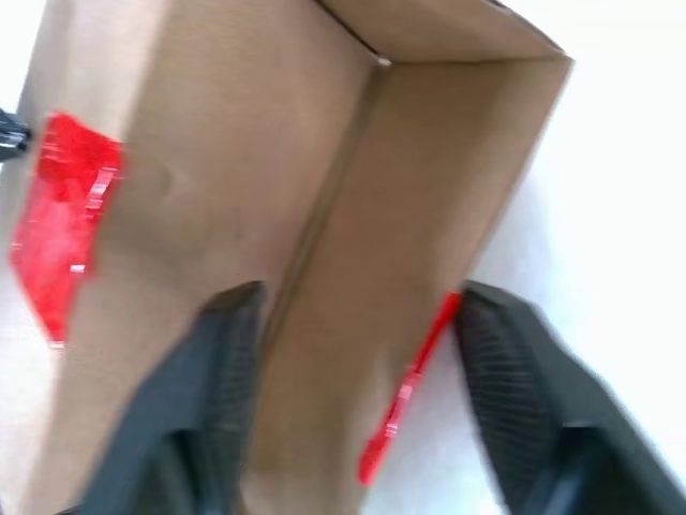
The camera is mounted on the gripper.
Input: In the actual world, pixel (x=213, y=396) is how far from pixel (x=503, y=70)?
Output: approx 0.082m
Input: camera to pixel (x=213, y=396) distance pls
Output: Pixel (x=213, y=396) sits about 0.062m away.
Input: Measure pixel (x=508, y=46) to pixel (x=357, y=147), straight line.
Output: Just about 0.047m.
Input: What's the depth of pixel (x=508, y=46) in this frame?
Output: It's about 0.080m away.
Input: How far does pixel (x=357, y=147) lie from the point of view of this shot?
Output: I'd estimate 0.118m.
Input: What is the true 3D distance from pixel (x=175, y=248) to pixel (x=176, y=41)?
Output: approx 0.040m
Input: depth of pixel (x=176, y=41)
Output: I'd estimate 0.078m.
